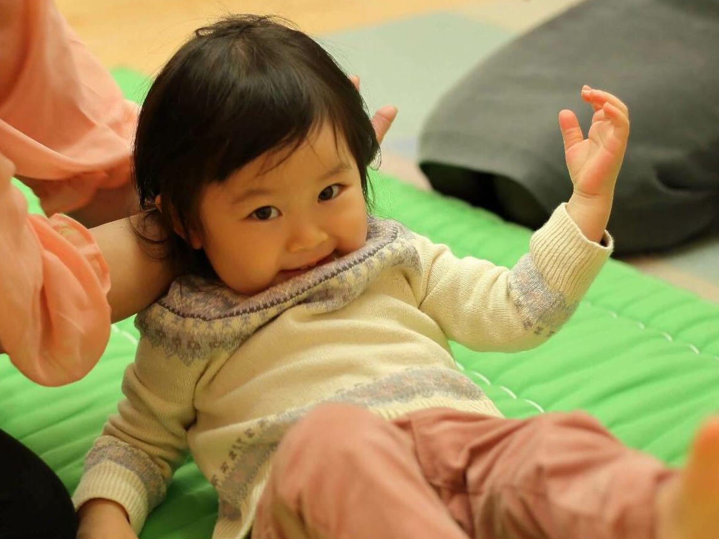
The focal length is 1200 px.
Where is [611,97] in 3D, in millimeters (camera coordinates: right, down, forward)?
(225, -154, 1092)

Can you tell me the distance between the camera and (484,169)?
178 centimetres

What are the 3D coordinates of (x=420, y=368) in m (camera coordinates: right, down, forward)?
(0.05, 0.09, 1.06)

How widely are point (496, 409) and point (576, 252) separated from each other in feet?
0.54

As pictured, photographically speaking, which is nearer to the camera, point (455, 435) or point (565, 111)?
point (455, 435)

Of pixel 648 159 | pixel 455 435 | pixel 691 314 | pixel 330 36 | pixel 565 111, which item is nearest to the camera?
pixel 455 435

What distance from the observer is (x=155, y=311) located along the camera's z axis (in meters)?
1.11

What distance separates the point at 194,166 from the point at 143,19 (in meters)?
1.98

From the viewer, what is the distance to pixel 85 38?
2769mm

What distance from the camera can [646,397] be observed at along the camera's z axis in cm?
131

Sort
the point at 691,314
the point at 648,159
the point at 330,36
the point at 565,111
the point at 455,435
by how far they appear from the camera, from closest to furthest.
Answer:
1. the point at 455,435
2. the point at 565,111
3. the point at 691,314
4. the point at 648,159
5. the point at 330,36

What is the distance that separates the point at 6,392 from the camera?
53.8 inches

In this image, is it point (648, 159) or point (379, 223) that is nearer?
point (379, 223)

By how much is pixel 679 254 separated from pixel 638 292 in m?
0.32

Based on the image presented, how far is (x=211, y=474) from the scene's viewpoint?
1.09 m

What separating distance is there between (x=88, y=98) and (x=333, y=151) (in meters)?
0.33

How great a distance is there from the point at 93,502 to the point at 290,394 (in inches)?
8.9

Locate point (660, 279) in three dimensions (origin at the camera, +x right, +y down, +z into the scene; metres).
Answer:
(0.41, 0.01, 1.68)

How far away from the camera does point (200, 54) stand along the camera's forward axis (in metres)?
1.07

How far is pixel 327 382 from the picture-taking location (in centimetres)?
104

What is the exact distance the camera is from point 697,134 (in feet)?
5.97

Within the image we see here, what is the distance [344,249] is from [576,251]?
0.68 ft
